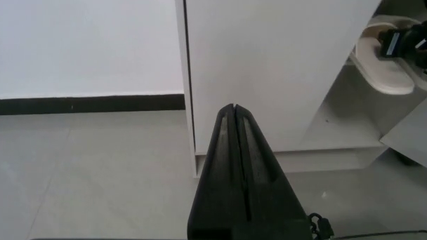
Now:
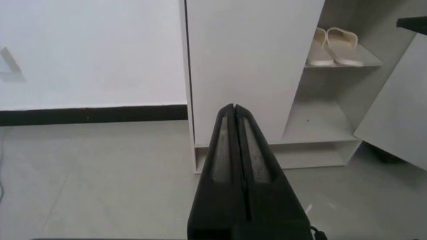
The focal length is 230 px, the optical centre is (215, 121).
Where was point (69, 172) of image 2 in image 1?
[52, 174]
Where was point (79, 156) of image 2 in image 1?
[63, 154]
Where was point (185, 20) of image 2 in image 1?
[181, 4]
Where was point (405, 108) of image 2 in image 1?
out of view
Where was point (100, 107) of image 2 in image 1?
[85, 96]
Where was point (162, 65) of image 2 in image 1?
[156, 49]
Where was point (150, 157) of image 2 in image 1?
[144, 156]
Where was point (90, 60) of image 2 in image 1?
[66, 41]
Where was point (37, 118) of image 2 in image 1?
[13, 108]
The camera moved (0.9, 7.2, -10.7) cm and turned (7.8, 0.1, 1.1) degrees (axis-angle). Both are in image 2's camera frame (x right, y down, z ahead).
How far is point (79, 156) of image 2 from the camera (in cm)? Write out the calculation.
In image 1: (63, 154)
Lens distortion: small
Without the rotation = (63, 154) rotated by (-7.8, -0.1, -1.1) degrees = (59, 190)
Shift in y = 190 - 156 = 34 px
Pixels from centre = 190 - 121 = 69 px
Depth = (focal length · move down - pixels from centre · move ahead) / shift = (230 · 7.2 - 69 · (-10.7)) / 34 = (1656 - (-738.3)) / 34 = 2394.3 / 34 = 70.4 cm
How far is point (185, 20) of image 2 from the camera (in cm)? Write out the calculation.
In image 1: (181, 4)
Lens distortion: small
Without the rotation = (181, 4) rotated by (-7.8, -0.1, -1.1) degrees = (181, 42)
Shift in y = 42 - 20 = 22 px
Pixels from centre = 42 - 121 = -79 px
Depth = (focal length · move down - pixels from centre · move ahead) / shift = (230 · 7.2 - (-79) · (-10.7)) / 22 = (1656 - 845.3) / 22 = 810.7 / 22 = 36.9 cm
